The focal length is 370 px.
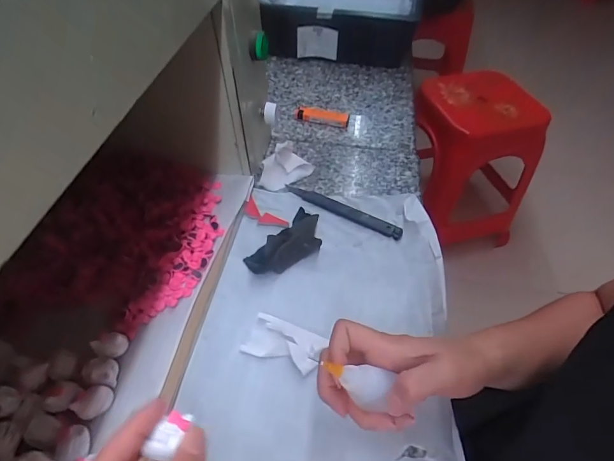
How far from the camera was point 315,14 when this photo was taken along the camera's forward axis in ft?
1.899

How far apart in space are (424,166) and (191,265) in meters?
1.416

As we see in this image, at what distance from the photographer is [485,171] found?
3.670 ft

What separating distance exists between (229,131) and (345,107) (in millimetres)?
249

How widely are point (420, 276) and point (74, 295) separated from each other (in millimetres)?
327

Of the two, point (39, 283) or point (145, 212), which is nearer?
point (39, 283)

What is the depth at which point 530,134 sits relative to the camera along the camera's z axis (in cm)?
107.0

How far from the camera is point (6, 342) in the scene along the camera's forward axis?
0.307m

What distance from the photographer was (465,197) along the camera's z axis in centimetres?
117.9

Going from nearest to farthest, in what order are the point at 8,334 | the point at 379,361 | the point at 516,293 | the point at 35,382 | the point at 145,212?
the point at 379,361 < the point at 35,382 < the point at 8,334 < the point at 145,212 < the point at 516,293

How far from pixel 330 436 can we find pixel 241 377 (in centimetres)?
8.5

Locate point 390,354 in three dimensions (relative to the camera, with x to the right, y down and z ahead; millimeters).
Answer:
(55, 81, 242)

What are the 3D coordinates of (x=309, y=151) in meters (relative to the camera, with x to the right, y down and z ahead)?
(0.003, -0.108, 0.510)

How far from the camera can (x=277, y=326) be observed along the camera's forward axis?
33.2 centimetres

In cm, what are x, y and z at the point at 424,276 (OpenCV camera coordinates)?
(12.0, 4.7, 37.9)

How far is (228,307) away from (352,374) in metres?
0.163

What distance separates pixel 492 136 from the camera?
1.022 meters

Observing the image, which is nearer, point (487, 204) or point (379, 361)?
point (379, 361)

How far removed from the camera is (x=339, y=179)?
0.476 m

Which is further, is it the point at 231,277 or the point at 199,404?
the point at 231,277

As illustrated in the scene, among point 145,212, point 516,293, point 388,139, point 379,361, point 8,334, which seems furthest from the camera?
point 516,293

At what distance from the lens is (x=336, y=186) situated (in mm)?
466

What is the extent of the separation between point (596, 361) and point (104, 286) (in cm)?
38.7
